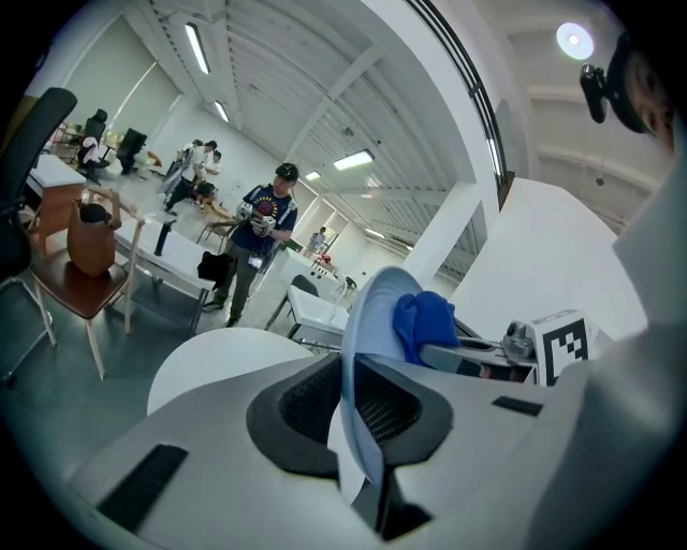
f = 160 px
Can you see whether point (397, 336) or point (298, 367) is farther from the camera? Answer in JSON.
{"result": "point (397, 336)"}

Can you see whether point (302, 125) or point (444, 353) is farther from the camera? Answer in JSON.
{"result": "point (302, 125)"}

Can you see whether point (404, 192) or point (282, 264) is farther from the camera? Answer in JSON.
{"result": "point (282, 264)"}

distance camera point (207, 206)
[metres] Answer in JSON.
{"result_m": 2.98}

What's the length of the vector from point (397, 336) to point (444, 353)? [metres] Answer in JSON.
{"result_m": 0.06}

Tell me how far it is between point (404, 192) and point (207, 206). [metres] Answer in JSON.
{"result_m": 4.29}

